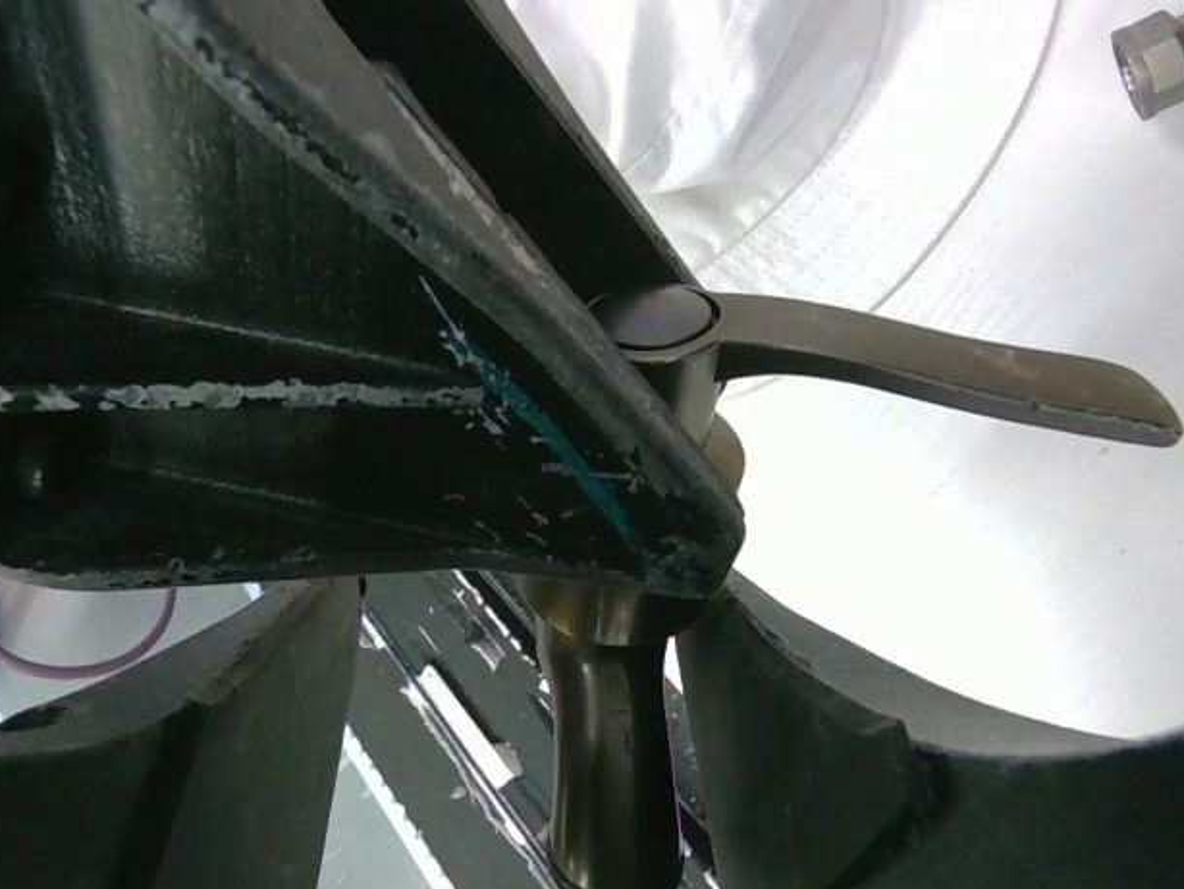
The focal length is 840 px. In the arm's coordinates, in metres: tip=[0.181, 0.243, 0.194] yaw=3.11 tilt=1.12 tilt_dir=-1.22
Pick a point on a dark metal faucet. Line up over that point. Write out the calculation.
Dark metal faucet: at (699, 338)
Spot straight below the gripper: (513, 559)
Error right in the image ~ 0.054 m
Error up in the image ~ 0.025 m
Image right, in the arm's axes = (cos(yaw), sin(yaw)) = (cos(3.11), sin(3.11)) = (-1.000, 0.032)
Image up, in the arm's axes = (-sin(yaw), cos(yaw)) = (-0.032, -1.000)
Move = error right * image right + error up * image up = 0.054 * (-1.000, 0.032) + 0.025 * (-0.032, -1.000) = (-0.055, -0.023) m
Goal = tip + move = (0.181, 0.243) + (-0.055, -0.023) = (0.126, 0.220) m
Distance to move = sqrt((-0.055)**2 + (-0.023)**2) = 0.060 m
Lined up before moving (within 0.02 m)? 0.060 >= 0.02, so no
